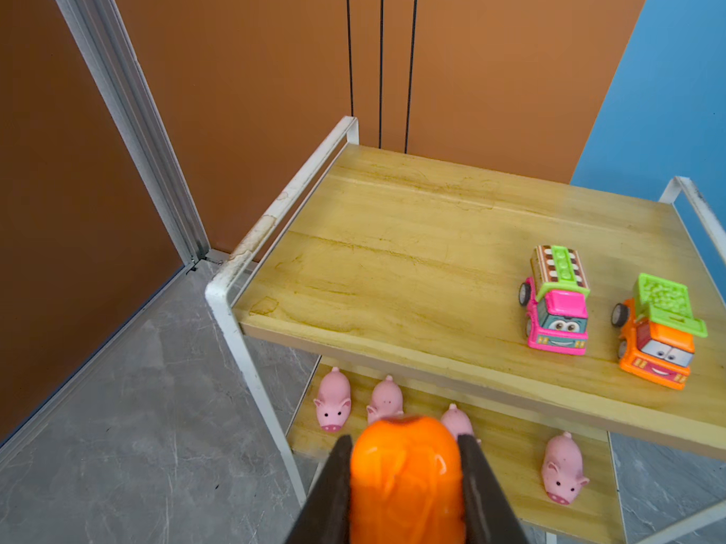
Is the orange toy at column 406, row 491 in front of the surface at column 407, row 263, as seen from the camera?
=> Yes
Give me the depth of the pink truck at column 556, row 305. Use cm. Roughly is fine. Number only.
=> 17
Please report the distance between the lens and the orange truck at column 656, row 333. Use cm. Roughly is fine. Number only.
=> 16
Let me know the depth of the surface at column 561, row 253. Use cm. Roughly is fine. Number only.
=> 19
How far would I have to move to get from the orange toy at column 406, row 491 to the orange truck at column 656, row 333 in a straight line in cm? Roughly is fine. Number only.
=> 16
